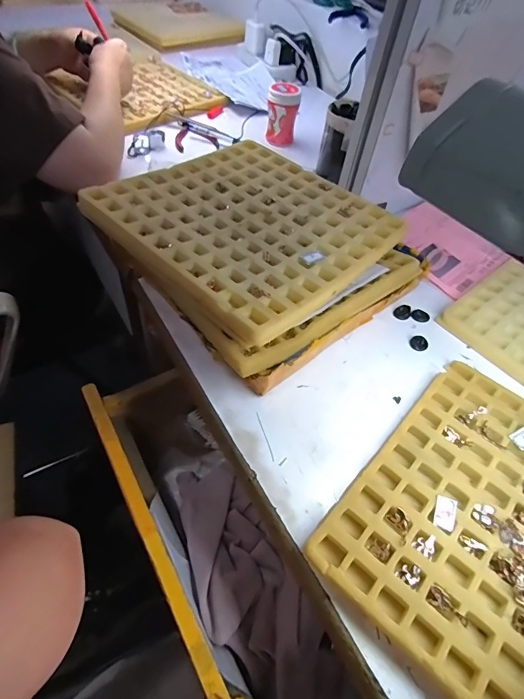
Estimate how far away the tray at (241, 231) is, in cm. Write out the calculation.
Edges: (87, 189), (277, 338)
Actual size: about 26.0 cm
Size in pixels = sqrt((277 - 87)^2 + (338 - 189)^2) = 241 px
Focal length: about 400 px
Distance from the camera = focal length * actual size / size in pixels = 400 * 26.0 / 241 = 43.2 cm
